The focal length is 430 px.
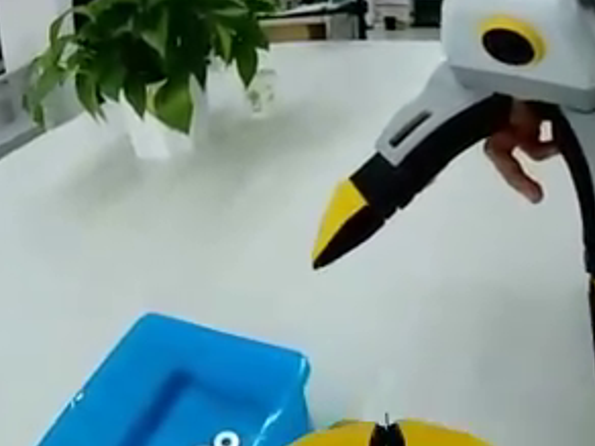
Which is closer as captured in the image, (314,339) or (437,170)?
(437,170)

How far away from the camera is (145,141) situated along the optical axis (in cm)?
66.1

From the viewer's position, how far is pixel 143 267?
1.367ft

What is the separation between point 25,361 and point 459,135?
1.260 feet

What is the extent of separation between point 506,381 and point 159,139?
58.6 cm

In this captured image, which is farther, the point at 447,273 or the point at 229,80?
the point at 229,80

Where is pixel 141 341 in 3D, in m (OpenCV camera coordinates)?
(-0.105, 0.075, 0.264)

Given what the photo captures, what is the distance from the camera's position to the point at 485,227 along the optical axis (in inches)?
15.80

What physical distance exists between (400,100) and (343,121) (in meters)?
0.162

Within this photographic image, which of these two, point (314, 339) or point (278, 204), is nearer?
point (314, 339)

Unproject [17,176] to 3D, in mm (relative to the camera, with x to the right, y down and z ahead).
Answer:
(-580, -94, 744)

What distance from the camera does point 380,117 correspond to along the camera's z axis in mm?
726

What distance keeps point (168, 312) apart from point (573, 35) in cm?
34.5

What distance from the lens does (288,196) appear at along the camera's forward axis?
19.97 inches

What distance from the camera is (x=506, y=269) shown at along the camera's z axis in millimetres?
341

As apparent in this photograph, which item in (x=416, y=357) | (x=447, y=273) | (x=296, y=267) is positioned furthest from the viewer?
(x=296, y=267)

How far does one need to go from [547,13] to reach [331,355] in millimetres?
248

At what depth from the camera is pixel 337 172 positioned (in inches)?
21.58

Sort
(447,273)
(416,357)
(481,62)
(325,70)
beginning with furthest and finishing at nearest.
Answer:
1. (325,70)
2. (447,273)
3. (416,357)
4. (481,62)

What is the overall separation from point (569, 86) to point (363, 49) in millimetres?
1357

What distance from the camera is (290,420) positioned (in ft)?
0.701

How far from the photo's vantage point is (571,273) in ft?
1.046

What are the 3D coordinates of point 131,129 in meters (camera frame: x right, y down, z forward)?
(-0.278, -0.151, 0.664)
